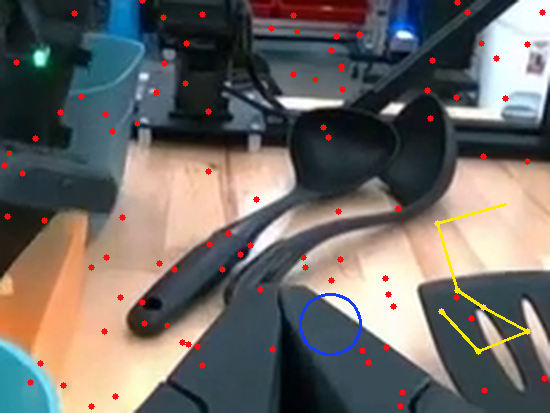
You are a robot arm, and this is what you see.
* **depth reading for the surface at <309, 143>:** 27.0 in.
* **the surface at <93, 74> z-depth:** 24.8 in.
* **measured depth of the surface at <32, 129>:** 14.0 in.
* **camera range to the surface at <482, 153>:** 31.5 in.
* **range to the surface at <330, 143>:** 27.4 in.
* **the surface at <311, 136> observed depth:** 27.3 in.
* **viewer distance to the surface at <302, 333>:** 3.5 in.
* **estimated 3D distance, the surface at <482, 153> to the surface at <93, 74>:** 15.8 in.
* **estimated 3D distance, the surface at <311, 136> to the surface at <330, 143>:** 0.7 in.
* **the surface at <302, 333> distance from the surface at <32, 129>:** 11.7 in.
